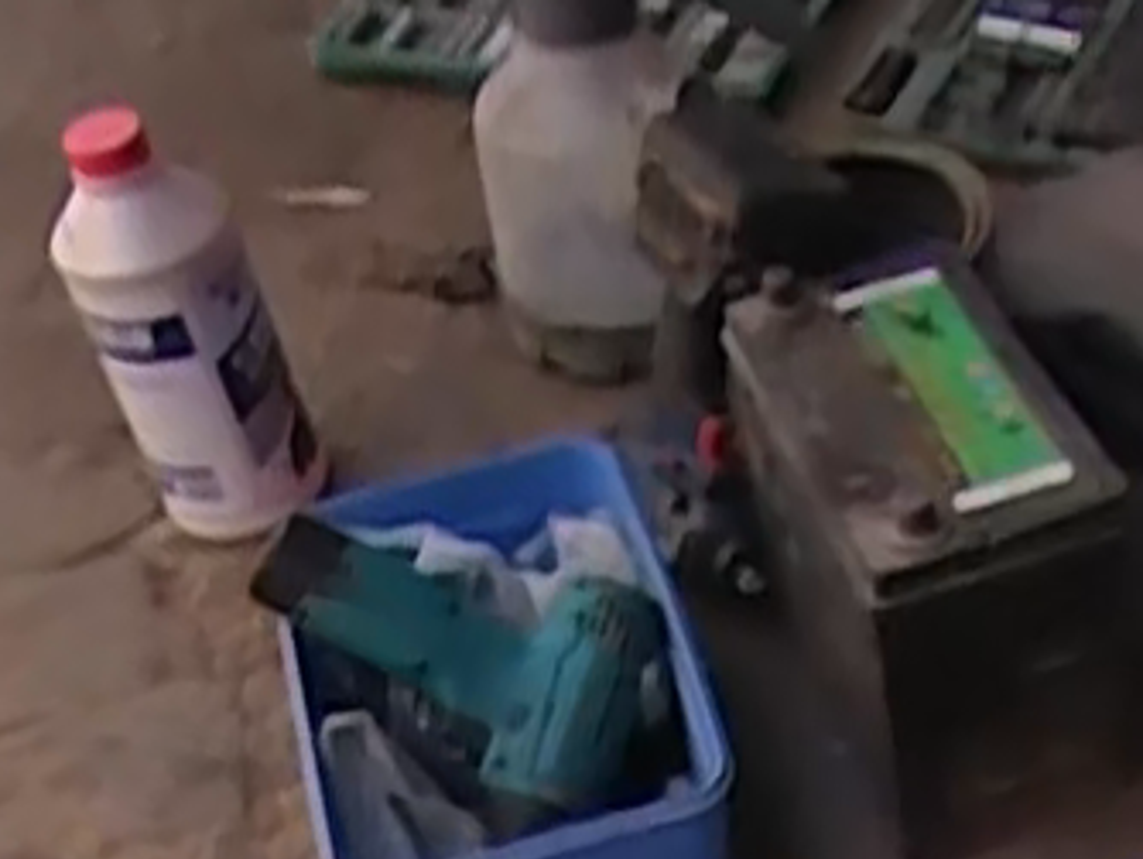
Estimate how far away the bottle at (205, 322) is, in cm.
103.4
